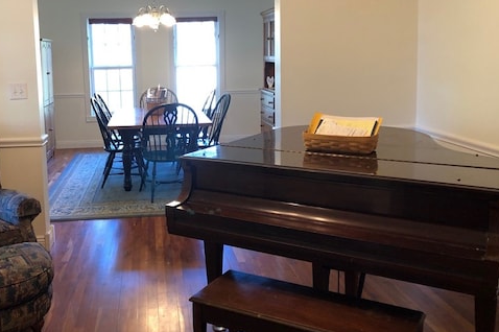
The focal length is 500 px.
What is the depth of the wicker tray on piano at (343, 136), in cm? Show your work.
Edges: (304, 132), (378, 138)
Physical size ≈ 32.3 cm
Size in the image = √((378 - 304)² + (138 - 132)²) = 74 px
Distance = focal length · physical size / size in the image = 500 · 32.3 / 74 = 218.2 cm
